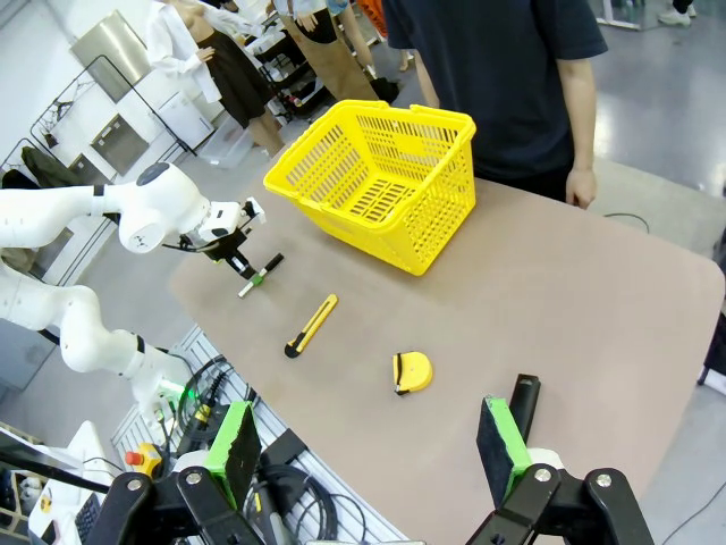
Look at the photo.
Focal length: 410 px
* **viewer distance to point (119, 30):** 2.86 meters
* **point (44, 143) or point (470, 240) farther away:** point (44, 143)
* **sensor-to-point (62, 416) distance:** 2.54 meters
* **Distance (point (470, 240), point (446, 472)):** 0.40 meters
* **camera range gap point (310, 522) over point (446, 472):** 0.18 meters
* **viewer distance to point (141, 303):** 2.73 meters
